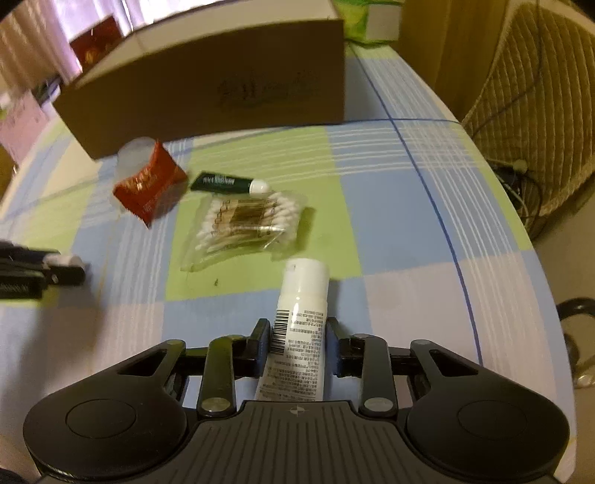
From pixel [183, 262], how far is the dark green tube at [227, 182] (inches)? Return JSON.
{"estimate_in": 2.9}
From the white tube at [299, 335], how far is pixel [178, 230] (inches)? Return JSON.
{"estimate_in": 6.0}
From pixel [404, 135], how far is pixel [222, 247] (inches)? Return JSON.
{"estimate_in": 8.1}
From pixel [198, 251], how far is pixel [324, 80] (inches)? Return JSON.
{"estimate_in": 7.2}
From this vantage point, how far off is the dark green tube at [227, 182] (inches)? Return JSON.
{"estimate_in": 8.8}
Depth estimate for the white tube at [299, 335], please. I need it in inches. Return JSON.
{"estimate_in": 4.9}
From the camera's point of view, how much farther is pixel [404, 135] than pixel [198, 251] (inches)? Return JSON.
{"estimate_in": 1.5}
